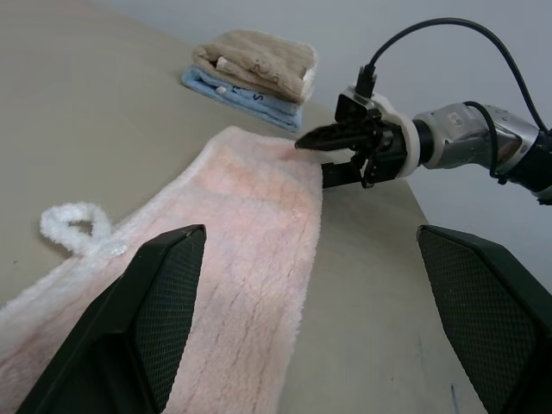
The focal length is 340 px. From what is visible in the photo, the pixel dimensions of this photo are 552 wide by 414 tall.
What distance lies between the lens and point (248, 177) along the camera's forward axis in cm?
26.6

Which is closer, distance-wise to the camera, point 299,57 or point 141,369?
point 141,369

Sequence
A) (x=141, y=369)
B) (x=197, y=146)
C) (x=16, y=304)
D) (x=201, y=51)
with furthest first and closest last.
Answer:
1. (x=201, y=51)
2. (x=197, y=146)
3. (x=16, y=304)
4. (x=141, y=369)

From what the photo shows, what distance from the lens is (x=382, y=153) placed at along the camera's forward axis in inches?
11.79

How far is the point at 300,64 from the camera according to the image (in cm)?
44.2

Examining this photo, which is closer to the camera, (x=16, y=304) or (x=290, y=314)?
(x=16, y=304)

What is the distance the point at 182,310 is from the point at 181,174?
0.171m

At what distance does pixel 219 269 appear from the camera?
180 millimetres

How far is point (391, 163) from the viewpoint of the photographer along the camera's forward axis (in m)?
0.304

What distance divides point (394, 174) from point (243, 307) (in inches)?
8.28

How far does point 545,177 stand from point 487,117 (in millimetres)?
81

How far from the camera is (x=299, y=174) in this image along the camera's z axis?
0.303 metres

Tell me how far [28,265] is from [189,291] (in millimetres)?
102

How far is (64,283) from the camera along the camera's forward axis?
0.142 m

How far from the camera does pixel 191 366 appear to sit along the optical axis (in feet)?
0.445

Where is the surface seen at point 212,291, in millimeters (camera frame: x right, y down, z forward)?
(-31, 41, 167)

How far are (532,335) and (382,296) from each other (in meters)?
0.168

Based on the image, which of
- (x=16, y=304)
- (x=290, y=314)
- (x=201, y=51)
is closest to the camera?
(x=16, y=304)

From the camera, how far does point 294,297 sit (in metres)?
0.187

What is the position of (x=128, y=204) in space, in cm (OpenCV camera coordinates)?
(-8.6, -0.2, 19.9)

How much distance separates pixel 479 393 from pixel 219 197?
7.23 inches

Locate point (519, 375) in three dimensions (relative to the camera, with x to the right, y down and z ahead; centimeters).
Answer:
(4.4, 3.0, 6.1)

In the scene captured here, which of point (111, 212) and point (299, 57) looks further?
point (299, 57)
